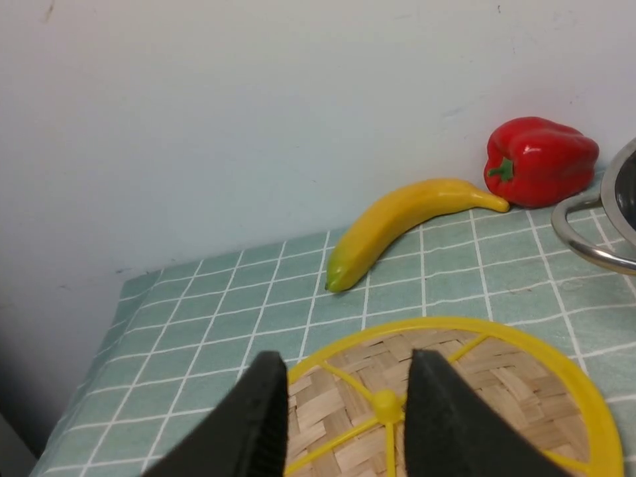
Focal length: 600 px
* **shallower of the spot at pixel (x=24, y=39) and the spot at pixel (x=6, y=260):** The spot at pixel (x=24, y=39).
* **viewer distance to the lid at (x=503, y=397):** 0.319m.
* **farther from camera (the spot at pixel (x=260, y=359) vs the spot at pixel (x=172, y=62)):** The spot at pixel (x=172, y=62).
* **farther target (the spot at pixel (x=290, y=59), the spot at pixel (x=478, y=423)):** The spot at pixel (x=290, y=59).
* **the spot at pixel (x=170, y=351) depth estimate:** 0.499m.
